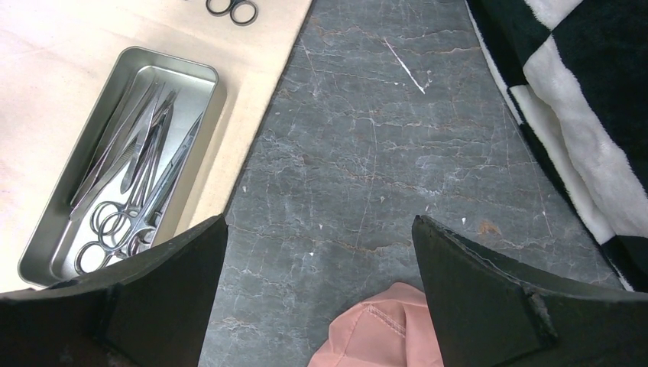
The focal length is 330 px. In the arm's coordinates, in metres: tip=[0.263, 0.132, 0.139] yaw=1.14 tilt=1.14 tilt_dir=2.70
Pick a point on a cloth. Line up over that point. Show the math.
Cloth: pixel (381, 334)
Spot straight below the gripper: (316, 243)
Error right in the image ~ 0.050 m
Error up in the image ~ -0.071 m
Image right, in the arm's axes = (cos(yaw), sin(yaw)) = (cos(1.14), sin(1.14)) = (0.418, 0.909)
Image up, in the arm's axes = (-sin(yaw), cos(yaw)) = (-0.909, 0.418)
Move = error right * image right + error up * image up = 0.050 * (0.418, 0.909) + (-0.071) * (-0.909, 0.418) = (0.085, 0.016) m
Goal = tip + move = (0.263, 0.132) + (0.085, 0.016) = (0.348, 0.148) m
Length of the move = sqrt(0.085**2 + 0.016**2) = 0.086 m
Lined up before the move (within 0.02 m)? 0.086 >= 0.02, so no
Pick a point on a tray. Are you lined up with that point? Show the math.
Tray: pixel (46, 265)
Spot straight below the gripper: (316, 243)
Error right in the image ~ -0.215 m
Error up in the image ~ -0.019 m
Image right, in the arm's axes = (cos(yaw), sin(yaw)) = (cos(1.14), sin(1.14)) = (0.418, 0.909)
Image up, in the arm's axes = (-sin(yaw), cos(yaw)) = (-0.909, 0.418)
Move = error right * image right + error up * image up = -0.215 * (0.418, 0.909) + (-0.019) * (-0.909, 0.418) = (-0.073, -0.203) m
Goal = tip + move = (0.263, 0.132) + (-0.073, -0.203) = (0.190, -0.071) m
Length of the move = sqrt((-0.073)**2 + (-0.203)**2) = 0.216 m
Lined up (within 0.02 m)? 0.216 >= 0.02, so no
